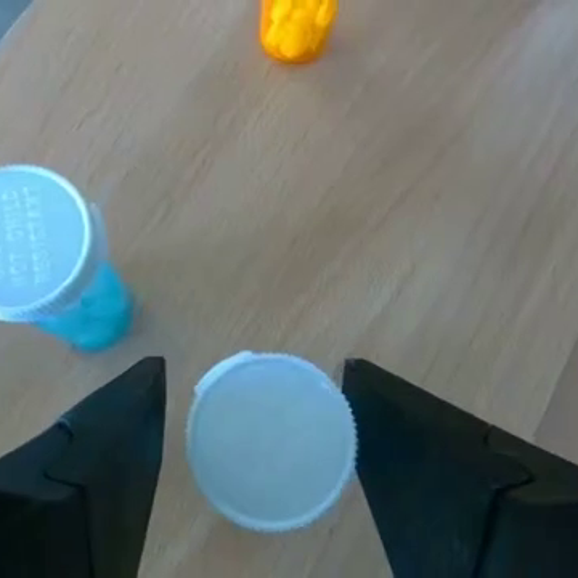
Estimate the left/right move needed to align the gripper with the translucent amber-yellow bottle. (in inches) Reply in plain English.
0.5 inches right, roughly.
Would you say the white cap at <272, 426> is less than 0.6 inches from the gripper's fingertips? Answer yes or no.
no
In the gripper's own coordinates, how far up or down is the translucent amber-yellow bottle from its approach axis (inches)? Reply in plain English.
About 2.8 inches up.
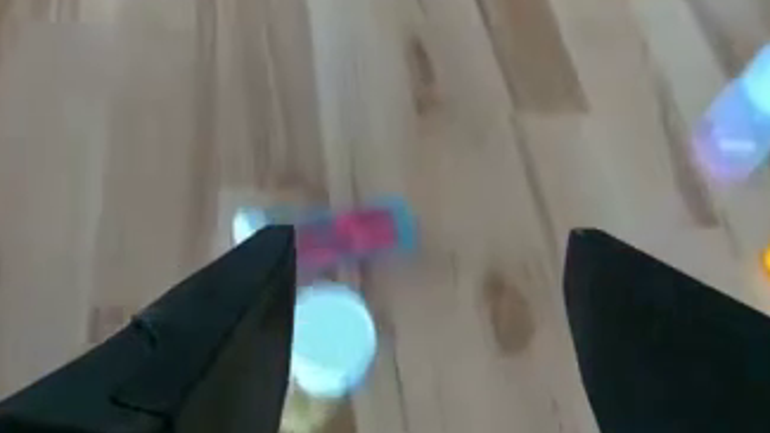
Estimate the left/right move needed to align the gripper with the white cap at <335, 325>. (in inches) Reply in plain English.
0.8 inches left, roughly.
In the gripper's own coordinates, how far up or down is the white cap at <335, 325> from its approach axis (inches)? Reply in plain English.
About 2.7 inches down.
